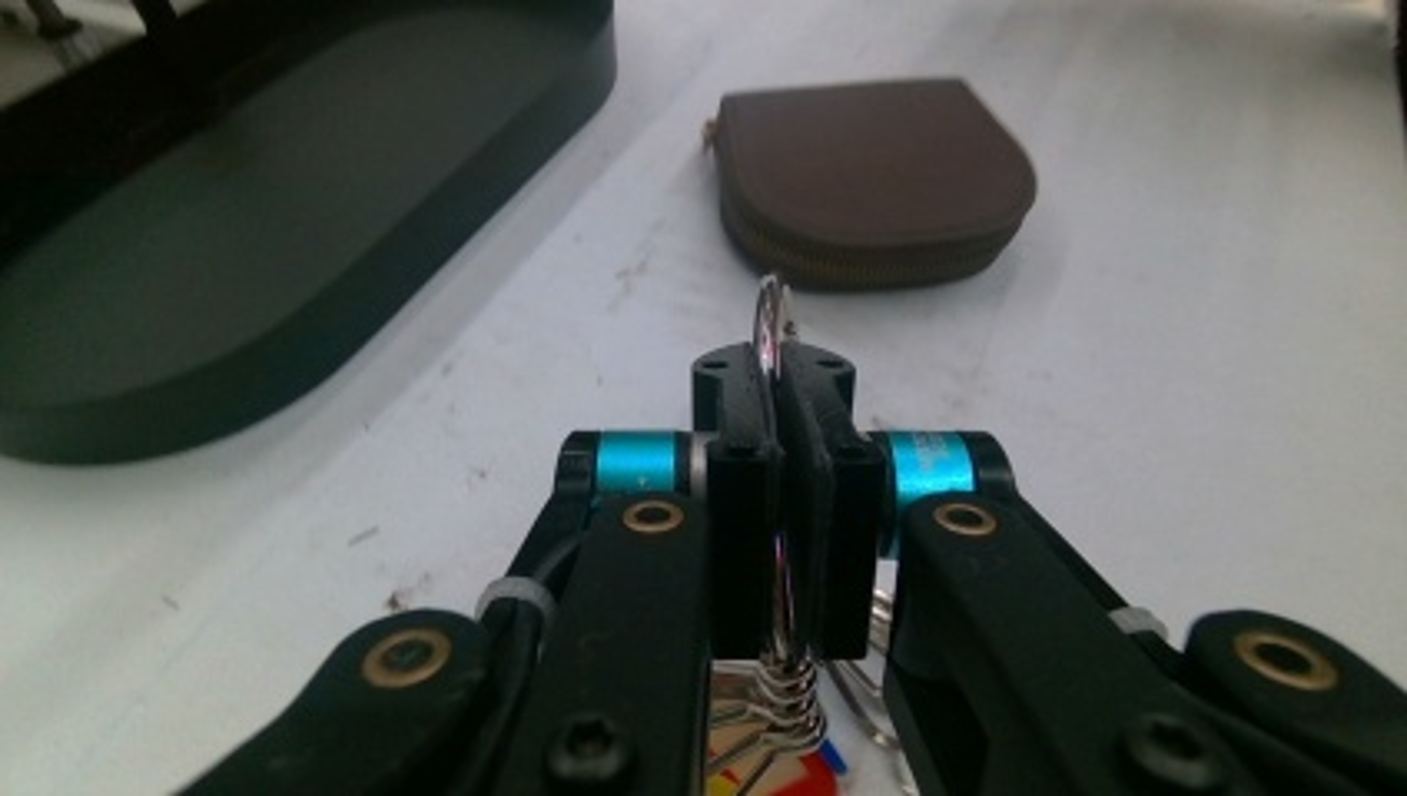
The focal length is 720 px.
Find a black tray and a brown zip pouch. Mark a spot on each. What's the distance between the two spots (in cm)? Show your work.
Black tray: pixel (267, 164), depth: about 28.3 cm
Brown zip pouch: pixel (877, 174), depth: about 24.4 cm
Difference in the image plane: about 23.2 cm
Depth difference = 28.3 - 24.4 = 3.9 cm
Straight-line distance = sqrt(difference in the image plane^2 + depth difference^2) = sqrt(23.2^2 + 3.9^2) = 23.5 cm
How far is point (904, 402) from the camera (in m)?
0.227
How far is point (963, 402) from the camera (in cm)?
22.7
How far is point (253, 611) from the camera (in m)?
0.183
